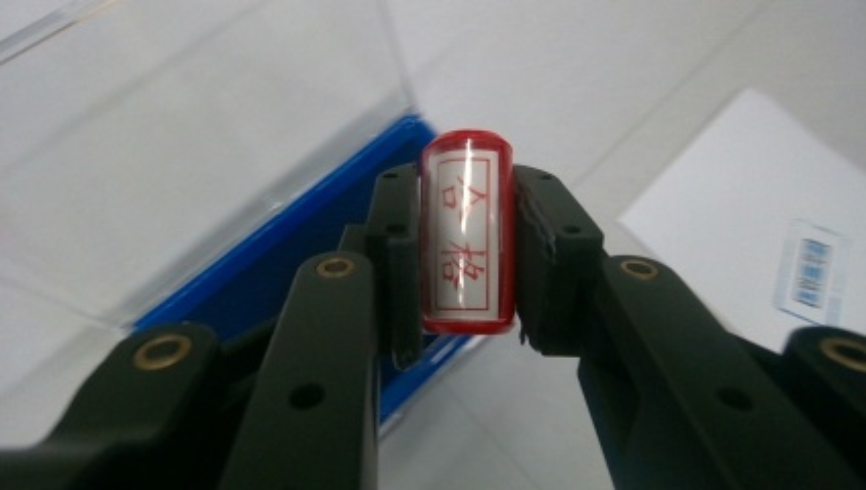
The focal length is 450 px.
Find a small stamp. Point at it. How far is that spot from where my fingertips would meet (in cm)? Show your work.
Where the fingertips would meet: pixel (452, 226), depth ≈ 10.8 cm
Small stamp: pixel (466, 233), depth ≈ 10.2 cm
Forward = object depth - fingertip depth = 10.2 - 10.8 = -0.6 cm
Right of the fingertips ≈ 0.3 cm
Down from the fingertips ≈ 0.2 cm
Straight-line distance = sqrt(forward^2 + right^2 + down^2) = sqrt((-0.6)^2 + 0.3^2 + 0.2^2) = 0.7 cm
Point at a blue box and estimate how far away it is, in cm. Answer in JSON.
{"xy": [297, 233], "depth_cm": 16.6}
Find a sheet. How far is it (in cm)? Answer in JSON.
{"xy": [746, 205], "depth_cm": 19.6}
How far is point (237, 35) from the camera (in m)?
0.201
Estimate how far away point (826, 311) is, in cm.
18.6
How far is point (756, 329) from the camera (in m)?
0.182
